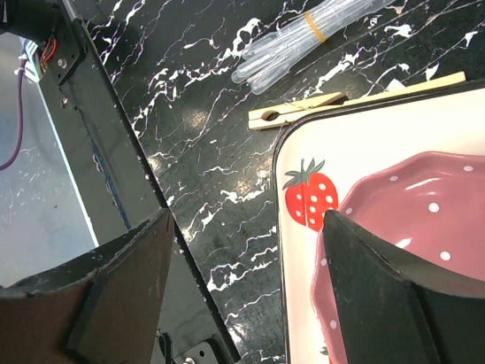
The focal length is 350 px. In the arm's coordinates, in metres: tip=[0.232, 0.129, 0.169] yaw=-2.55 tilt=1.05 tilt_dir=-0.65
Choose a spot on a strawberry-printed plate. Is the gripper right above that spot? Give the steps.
Strawberry-printed plate: pixel (476, 119)
Spot straight below the gripper: (346, 210)
Gap right in the picture ≈ 0.096 m
Gap up in the picture ≈ 0.064 m
Picture right, in the arm's axes = (cos(yaw), sin(yaw)) = (cos(-2.55), sin(-2.55)) = (-0.830, -0.558)
Picture up, in the arm's axes = (-sin(yaw), cos(yaw)) = (0.558, -0.830)
Move = gap right × picture right + gap up × picture up = 0.096 × (-0.830, -0.558) + 0.064 × (0.558, -0.830) = (-0.044, -0.107) m
Goal = tip + move = (0.232, 0.129) + (-0.044, -0.107) = (0.188, 0.022) m
Length of the move = √((-0.044)² + (-0.107)²) = 0.116 m
Lined up (within 0.02 m)? 0.116 ≥ 0.02, so no
